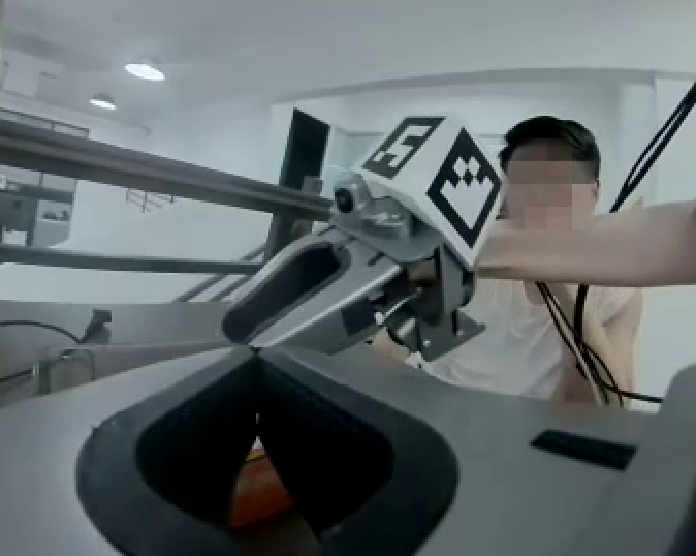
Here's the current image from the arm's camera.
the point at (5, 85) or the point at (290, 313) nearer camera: point at (290, 313)
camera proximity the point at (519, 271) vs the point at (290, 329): point at (290, 329)
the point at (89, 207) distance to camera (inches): 157.1
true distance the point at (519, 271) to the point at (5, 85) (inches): 262.3
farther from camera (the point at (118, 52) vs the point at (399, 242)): point at (118, 52)
